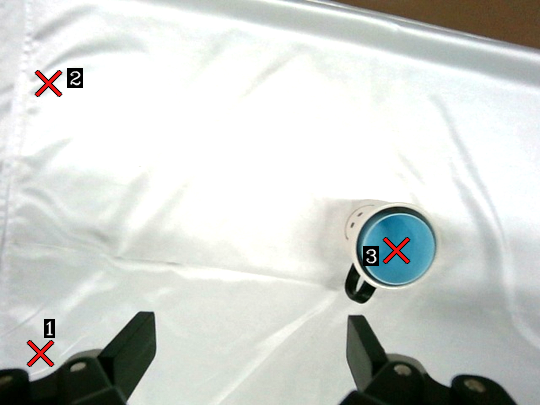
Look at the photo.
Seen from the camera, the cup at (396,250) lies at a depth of 403 mm.
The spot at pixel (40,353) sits 440 mm from the camera.
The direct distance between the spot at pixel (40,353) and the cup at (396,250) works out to 492 mm.
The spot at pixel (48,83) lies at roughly 405 mm from the camera.
